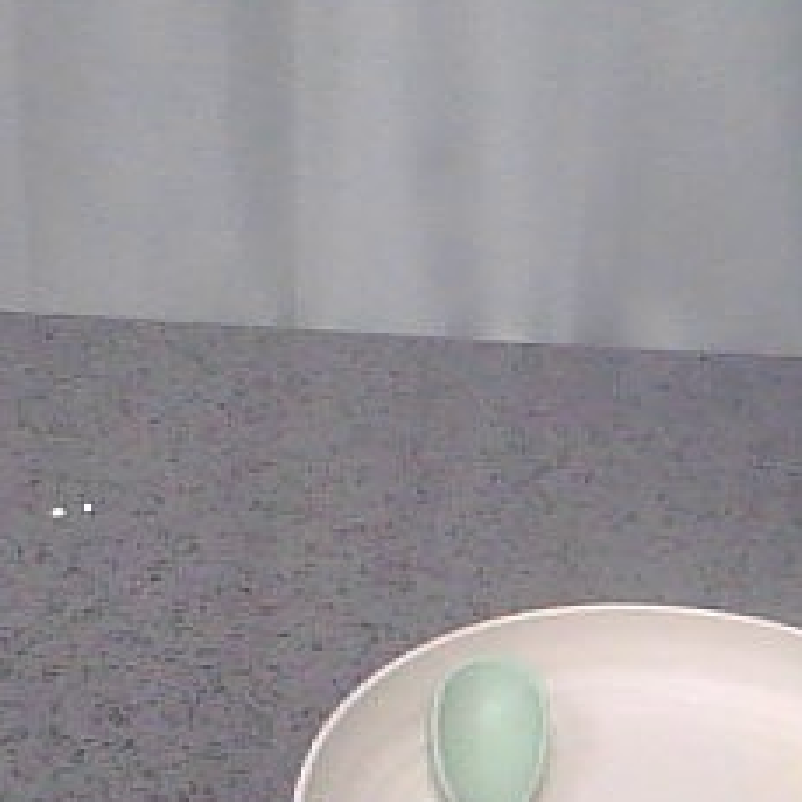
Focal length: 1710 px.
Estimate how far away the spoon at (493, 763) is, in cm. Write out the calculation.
Physical size ≈ 3.3 cm
Edges: (432, 763), (544, 763)
Apparent size = 544 - 432 = 112 px
Distance = focal length × physical size / apparent size = 1710 × 3.3 / 112 = 50.4 cm
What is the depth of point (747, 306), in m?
0.80
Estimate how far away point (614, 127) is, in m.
0.76
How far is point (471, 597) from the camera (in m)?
0.61
